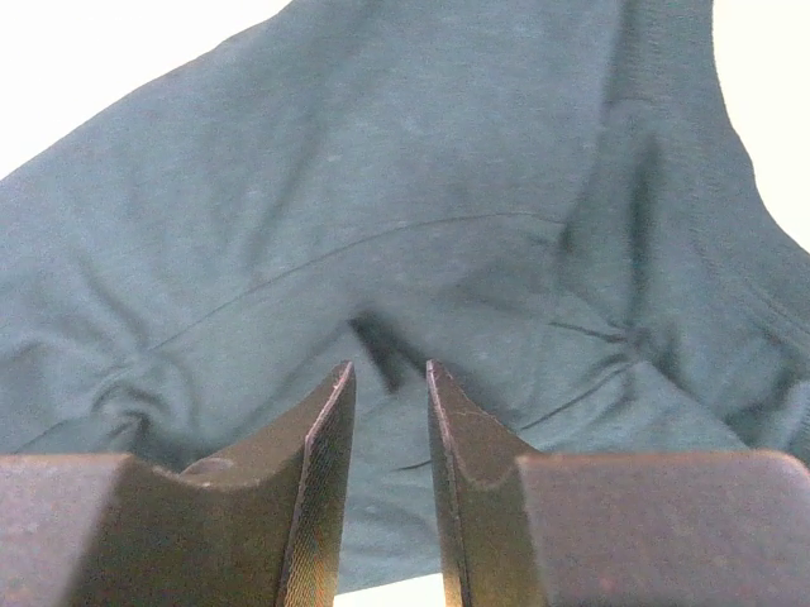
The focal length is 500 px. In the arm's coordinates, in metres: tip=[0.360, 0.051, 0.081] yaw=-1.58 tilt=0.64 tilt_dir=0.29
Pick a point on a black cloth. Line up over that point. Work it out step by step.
Black cloth: at (501, 190)
Going straight down, the gripper lands at: (423, 319)
Offset right in the picture ≈ 0.030 m
Offset up in the picture ≈ 0.050 m
Picture right, in the arm's axes = (cos(yaw), sin(yaw)) = (cos(-1.58), sin(-1.58)) = (-0.009, -1.000)
Picture up, in the arm's axes = (-sin(yaw), cos(yaw)) = (1.000, -0.009)
Move = offset right · picture right + offset up · picture up = 0.030 · (-0.009, -1.000) + 0.050 · (1.000, -0.009) = (0.050, -0.030) m
Target = tip + move = (0.360, 0.051) + (0.050, -0.030) = (0.410, 0.021) m
Distance to move = √(0.050² + (-0.030)²) = 0.058 m
Lined up before the move (within 0.02 m)? 0.058 ≥ 0.02, so no
